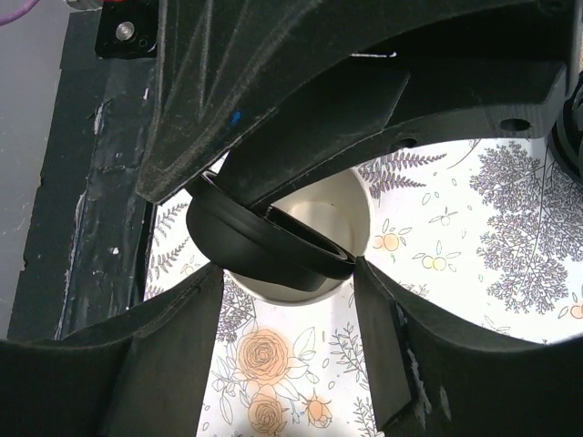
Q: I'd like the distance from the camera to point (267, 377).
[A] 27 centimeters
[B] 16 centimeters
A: [A] 27 centimeters
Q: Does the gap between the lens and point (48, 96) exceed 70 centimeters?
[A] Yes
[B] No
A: [B] No
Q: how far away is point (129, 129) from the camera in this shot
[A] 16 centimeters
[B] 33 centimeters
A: [B] 33 centimeters
